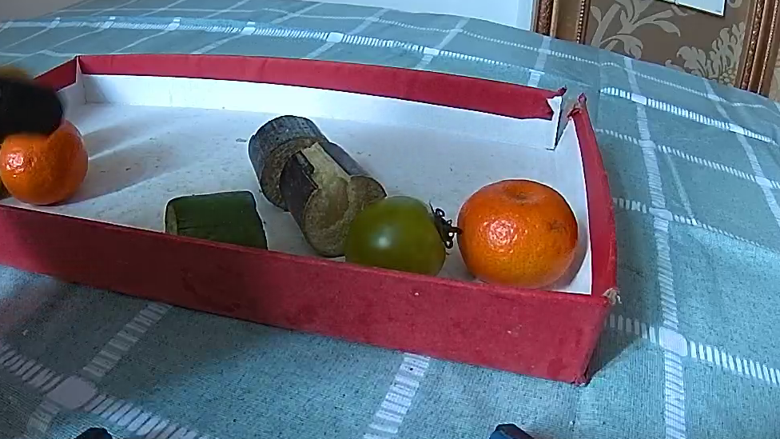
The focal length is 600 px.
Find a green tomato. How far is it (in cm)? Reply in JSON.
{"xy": [395, 231], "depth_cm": 19.5}
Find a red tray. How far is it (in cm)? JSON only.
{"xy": [164, 126], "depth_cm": 33.1}
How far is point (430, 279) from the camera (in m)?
0.166
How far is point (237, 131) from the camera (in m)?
0.321
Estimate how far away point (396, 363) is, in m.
0.187
